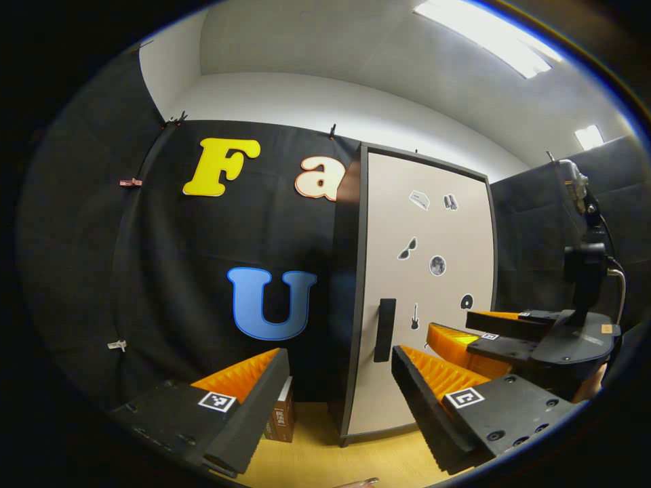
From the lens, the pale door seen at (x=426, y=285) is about 40 cm away.
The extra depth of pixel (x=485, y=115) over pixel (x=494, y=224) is 89 cm.
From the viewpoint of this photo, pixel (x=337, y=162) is 96 cm away.
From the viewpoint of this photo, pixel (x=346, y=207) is 57 cm away.
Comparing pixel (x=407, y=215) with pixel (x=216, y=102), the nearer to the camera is pixel (x=407, y=215).
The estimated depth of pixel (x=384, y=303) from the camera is 36 cm.
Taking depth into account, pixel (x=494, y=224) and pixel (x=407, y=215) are 27 cm apart.
